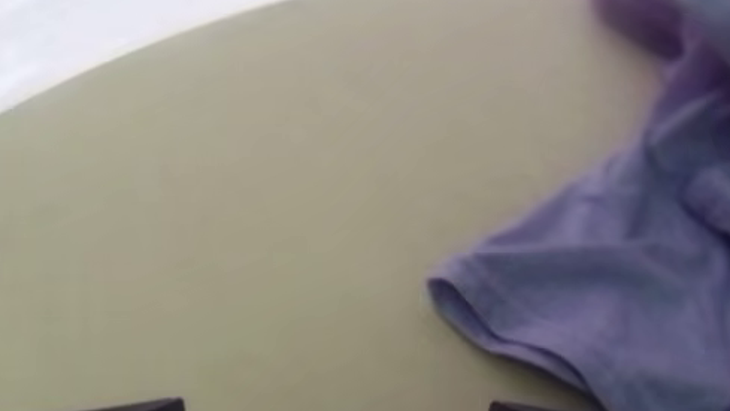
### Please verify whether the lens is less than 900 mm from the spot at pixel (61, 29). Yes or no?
Yes.

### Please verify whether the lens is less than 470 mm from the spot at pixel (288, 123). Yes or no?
Yes.

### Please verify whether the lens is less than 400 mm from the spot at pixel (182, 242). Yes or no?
Yes.

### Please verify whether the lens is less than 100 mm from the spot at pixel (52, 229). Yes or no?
No.

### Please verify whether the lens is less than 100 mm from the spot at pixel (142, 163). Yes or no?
No.

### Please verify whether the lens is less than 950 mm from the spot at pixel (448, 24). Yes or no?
Yes.

